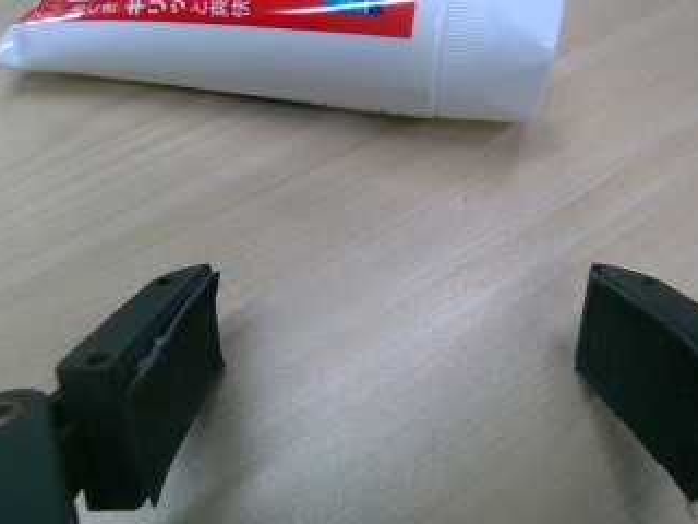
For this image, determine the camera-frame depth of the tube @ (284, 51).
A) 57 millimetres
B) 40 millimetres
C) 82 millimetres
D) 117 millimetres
D)
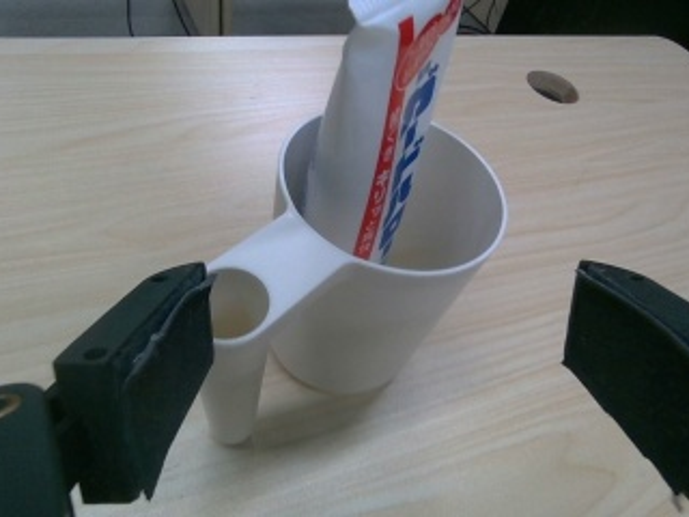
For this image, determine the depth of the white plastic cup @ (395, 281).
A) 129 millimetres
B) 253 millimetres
A)
